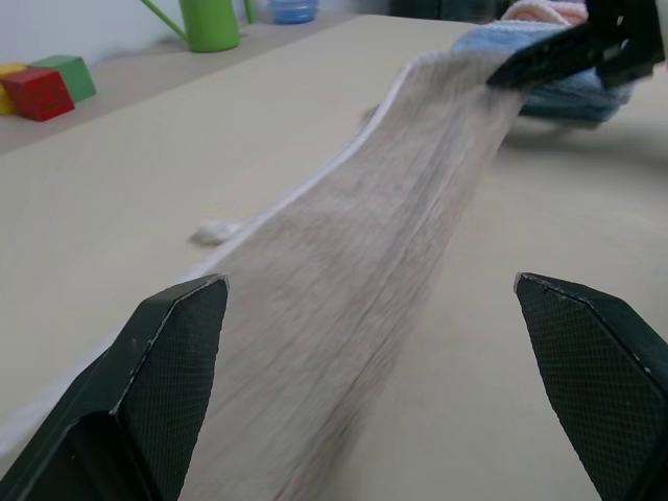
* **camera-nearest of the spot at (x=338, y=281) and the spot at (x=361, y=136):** the spot at (x=338, y=281)
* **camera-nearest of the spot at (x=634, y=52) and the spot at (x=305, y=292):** the spot at (x=305, y=292)
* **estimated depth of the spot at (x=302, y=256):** 19 cm
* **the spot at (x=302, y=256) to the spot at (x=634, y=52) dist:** 22 cm
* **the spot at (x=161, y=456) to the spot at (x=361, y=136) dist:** 26 cm
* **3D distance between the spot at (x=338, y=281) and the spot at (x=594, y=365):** 12 cm
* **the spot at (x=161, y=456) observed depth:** 6 cm
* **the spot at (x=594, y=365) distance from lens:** 7 cm
